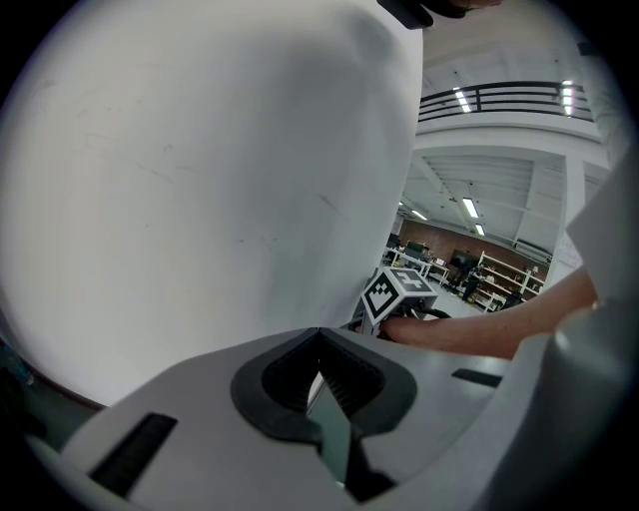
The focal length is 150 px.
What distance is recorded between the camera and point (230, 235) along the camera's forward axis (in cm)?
17.6

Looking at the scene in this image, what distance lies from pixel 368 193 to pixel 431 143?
261.9 cm

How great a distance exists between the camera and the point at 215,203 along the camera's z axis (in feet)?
0.50

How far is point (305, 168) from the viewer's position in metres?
0.18

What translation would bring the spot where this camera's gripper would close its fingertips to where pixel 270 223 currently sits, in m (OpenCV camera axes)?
(-0.073, -0.097, 0.083)

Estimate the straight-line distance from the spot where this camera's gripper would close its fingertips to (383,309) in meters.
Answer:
0.13

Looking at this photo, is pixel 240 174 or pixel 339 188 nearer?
pixel 240 174

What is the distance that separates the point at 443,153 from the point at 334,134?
106.00 inches

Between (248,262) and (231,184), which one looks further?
(248,262)

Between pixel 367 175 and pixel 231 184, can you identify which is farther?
pixel 367 175

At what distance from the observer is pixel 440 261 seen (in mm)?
5410

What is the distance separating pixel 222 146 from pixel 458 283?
7.53 metres

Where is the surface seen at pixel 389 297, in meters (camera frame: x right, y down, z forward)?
(0.100, 0.060, 0.197)

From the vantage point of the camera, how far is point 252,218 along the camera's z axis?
0.18 meters

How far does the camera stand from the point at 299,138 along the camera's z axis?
164mm

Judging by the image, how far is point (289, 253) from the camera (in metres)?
0.22

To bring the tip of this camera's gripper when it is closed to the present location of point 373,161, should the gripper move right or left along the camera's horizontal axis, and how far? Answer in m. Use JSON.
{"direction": "right", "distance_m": 0.085}

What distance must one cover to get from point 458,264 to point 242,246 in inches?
294.25

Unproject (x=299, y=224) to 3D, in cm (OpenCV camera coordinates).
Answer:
(-2.9, -4.5, 21.3)

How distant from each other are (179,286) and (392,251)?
6.15 metres

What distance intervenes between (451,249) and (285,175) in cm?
732.6

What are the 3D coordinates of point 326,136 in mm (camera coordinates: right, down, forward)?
(11, -165, 176)

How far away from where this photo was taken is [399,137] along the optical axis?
0.22m

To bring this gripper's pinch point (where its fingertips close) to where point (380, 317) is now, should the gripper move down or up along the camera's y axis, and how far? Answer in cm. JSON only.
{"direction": "down", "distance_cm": 3.6}

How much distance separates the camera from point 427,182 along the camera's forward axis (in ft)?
10.46
